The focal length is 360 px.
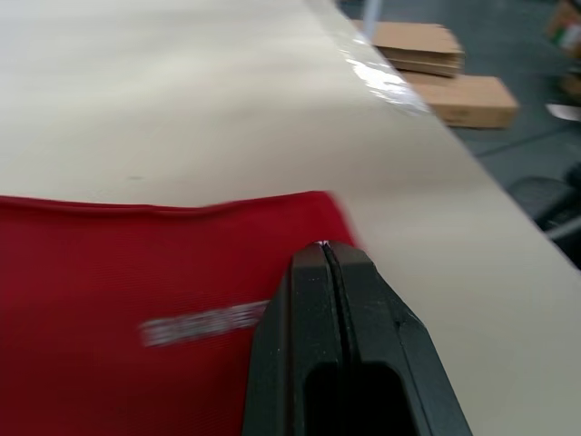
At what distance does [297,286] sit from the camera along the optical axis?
0.225ft

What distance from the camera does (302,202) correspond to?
0.123 metres

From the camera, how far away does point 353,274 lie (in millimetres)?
71

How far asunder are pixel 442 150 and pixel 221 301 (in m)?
0.138

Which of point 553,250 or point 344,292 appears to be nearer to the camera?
point 344,292

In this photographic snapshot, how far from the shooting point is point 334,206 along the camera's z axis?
124 millimetres

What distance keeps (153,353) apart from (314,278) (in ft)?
0.138

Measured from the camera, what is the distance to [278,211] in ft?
0.388

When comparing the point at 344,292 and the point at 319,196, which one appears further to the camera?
the point at 319,196

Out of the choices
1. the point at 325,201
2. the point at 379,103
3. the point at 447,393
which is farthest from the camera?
the point at 379,103

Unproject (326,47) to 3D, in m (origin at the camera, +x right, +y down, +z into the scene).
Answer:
(0.022, -0.114, 0.232)

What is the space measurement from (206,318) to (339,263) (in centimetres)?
3.7

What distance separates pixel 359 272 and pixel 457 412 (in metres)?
0.028

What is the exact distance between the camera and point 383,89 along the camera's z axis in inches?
8.18

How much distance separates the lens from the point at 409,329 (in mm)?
63

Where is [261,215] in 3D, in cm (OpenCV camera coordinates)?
(-1.0, -0.2, 11.6)

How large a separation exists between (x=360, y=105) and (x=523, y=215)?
0.096m

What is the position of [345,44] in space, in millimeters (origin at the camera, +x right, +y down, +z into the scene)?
(36, -121, 239)

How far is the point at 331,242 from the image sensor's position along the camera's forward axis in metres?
0.088

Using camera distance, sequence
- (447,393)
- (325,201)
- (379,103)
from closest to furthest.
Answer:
(447,393), (325,201), (379,103)

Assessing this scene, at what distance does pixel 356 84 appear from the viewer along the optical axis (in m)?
0.207

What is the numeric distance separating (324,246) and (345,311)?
0.024m
